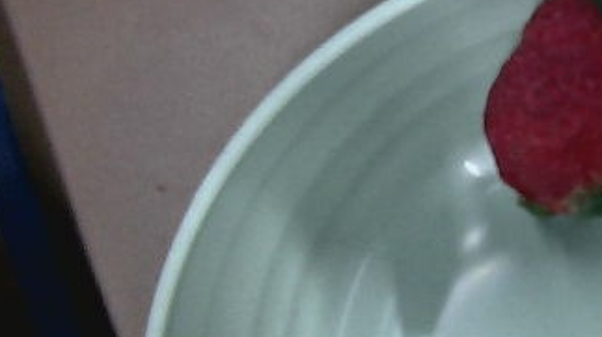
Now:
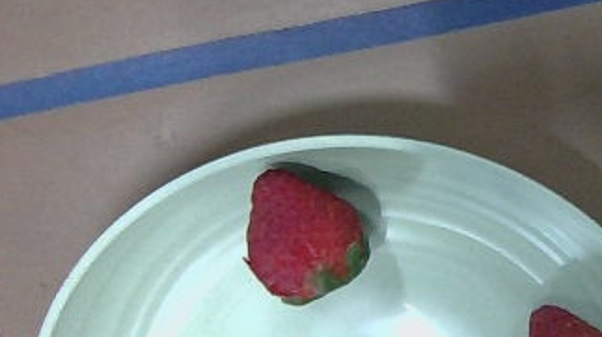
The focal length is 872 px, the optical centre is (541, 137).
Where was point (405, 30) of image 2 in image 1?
out of view
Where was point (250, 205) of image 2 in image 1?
[500, 55]
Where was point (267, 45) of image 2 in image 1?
out of view
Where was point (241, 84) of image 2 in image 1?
out of view
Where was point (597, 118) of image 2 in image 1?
out of view
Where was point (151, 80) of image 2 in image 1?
out of view
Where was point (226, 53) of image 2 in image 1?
out of view
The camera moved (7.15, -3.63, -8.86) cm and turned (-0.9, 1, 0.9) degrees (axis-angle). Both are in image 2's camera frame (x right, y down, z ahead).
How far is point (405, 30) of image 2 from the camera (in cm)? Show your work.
Match in image 1: out of view, so can't triangulate
Depth by eye ≈ 24.5 cm
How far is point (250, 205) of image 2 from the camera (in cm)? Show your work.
Match in image 1: (500, 55)
Lens distortion: small
Without the rotation = (500, 55) rotated by (0.9, -1, -0.9) degrees = (483, 42)
Disparity in x = 483 - 250 = 233 px
Pixels from centre = 483 - 541 = -58 px
Depth = (focal length · move right - pixels from centre · move ahead) / disparity = (872 · 7.15 - (-58) · (-8.86)) / 233 = (6234.8 - 513.88) / 233 = 5720.92 / 233 = 24.6 cm
